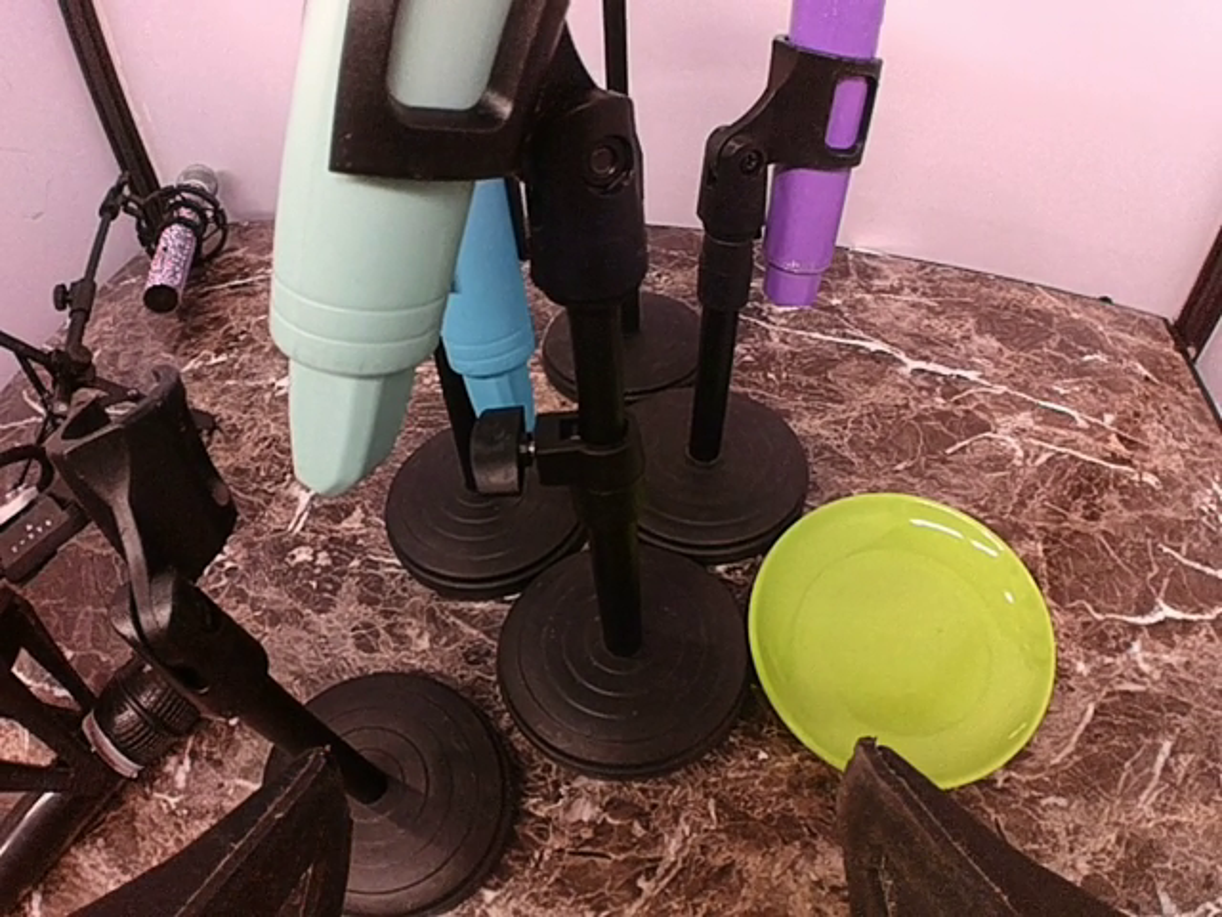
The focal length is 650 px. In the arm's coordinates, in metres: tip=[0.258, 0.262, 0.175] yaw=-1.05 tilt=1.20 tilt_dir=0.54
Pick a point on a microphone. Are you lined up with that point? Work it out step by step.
Microphone: pixel (829, 27)
Where the gripper would land, going straight down: (619, 888)
Gap right in the image ~ 0.085 m
Gap up in the image ~ 0.207 m
Image right, in the arm's axes = (cos(yaw), sin(yaw)) = (cos(-1.05), sin(-1.05)) = (0.498, -0.867)
Image up, in the arm's axes = (-sin(yaw), cos(yaw)) = (0.867, 0.498)
Move = gap right * image right + gap up * image up = 0.085 * (0.498, -0.867) + 0.207 * (0.867, 0.498) = (0.222, 0.029) m
New position = tip + move = (0.258, 0.262) + (0.222, 0.029) = (0.480, 0.291) m
Length of the move = sqrt(0.222**2 + 0.029**2) = 0.224 m
Lined up (within 0.02 m)? 0.224 >= 0.02, so no
